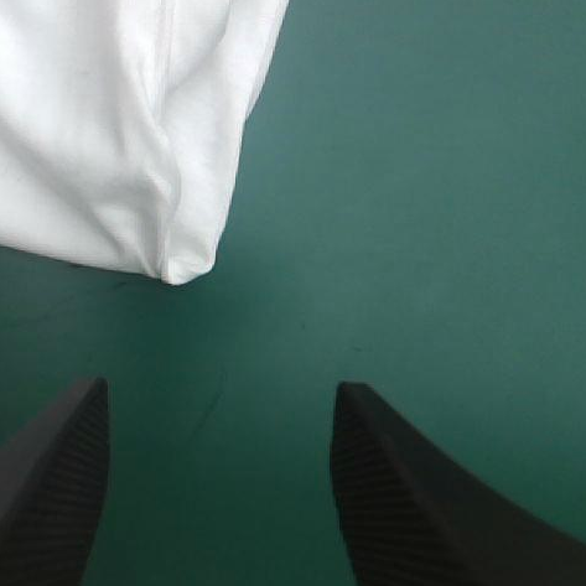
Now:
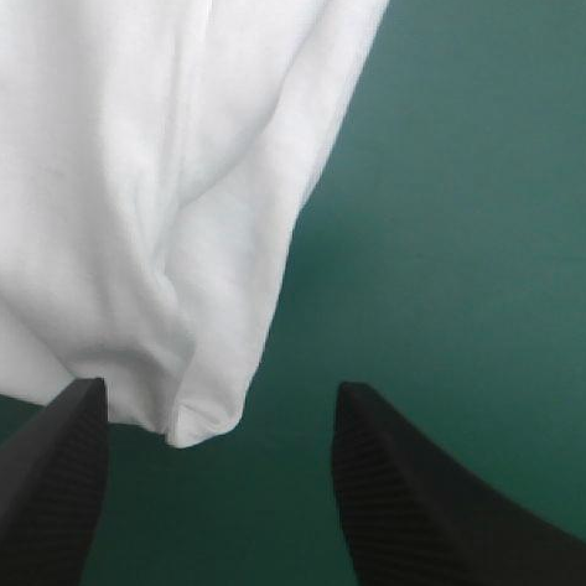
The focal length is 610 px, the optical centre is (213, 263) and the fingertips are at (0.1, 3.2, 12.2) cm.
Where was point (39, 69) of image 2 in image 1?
[70, 12]
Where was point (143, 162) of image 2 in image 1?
[144, 48]
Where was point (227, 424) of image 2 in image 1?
[205, 267]
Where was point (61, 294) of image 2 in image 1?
[88, 149]
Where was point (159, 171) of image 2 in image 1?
[154, 56]
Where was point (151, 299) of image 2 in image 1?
[154, 139]
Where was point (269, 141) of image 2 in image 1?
[224, 61]
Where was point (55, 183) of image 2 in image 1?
[82, 80]
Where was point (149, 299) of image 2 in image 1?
[152, 140]
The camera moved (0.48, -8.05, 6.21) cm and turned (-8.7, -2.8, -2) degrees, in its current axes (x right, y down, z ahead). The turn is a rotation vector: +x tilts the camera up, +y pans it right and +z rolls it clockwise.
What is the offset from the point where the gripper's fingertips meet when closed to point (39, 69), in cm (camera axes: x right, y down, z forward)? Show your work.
Match in image 1: (70, 12)
Lens distortion: small
With the camera's turn undone = (70, 12) rotated by (8.7, 2.8, 2) degrees = (102, -106)
Shift in y = -106 - 69 = -175 px
Pixels from centre = -106 - 263 = -369 px
Depth = (focal length * move down - pixels from centre * move ahead) / shift = (610 * (-8.05) - (-369) * 6.21) / (-175) = (-4910.5 - (-2291.49)) / (-175) = -2619.01 / (-175) = 15.0 cm
Right of the camera = (x - centre x) * depth / focal length = (39 - 213) * 15.0 / 610 = -4.3 cm
Down from the camera = (y - centre y) * depth / focal length = (69 - 263) * 15.0 / 610 = -4.8 cm
Offset = (right, down, depth) - fingertips = (-4.3, -4.8, 15.0) - (0.1, 3.2, 12.2) = (-4.4, -8.0, 2.8) cm
Between the fingers? no
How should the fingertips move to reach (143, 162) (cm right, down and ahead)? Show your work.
Match in image 1: (144, 48)
Lens distortion: small
With the camera's turn undone = (144, 48) rotated by (8.7, 2.8, 2) degrees = (180, -64)
Shift in y = -64 - 162 = -226 px
Pixels from centre = -64 - 263 = -327 px
Depth = (focal length * move down - pixels from centre * move ahead) / shift = (610 * (-8.05) - (-327) * 6.21) / (-226) = (-4910.5 - (-2030.67)) / (-226) = -2879.83 / (-226) = 12.7 cm
Right of the camera = (x - centre x) * depth / focal length = (143 - 213) * 12.7 / 610 = -1.5 cm
Down from the camera = (y - centre y) * depth / focal length = (162 - 263) * 12.7 / 610 = -2.1 cm
Offset = (right, down, depth) - fingertips = (-1.5, -2.1, 12.7) - (0.1, 3.2, 12.2) = (-1.6, -5.3, 0.5) cm
Between the fingers? no
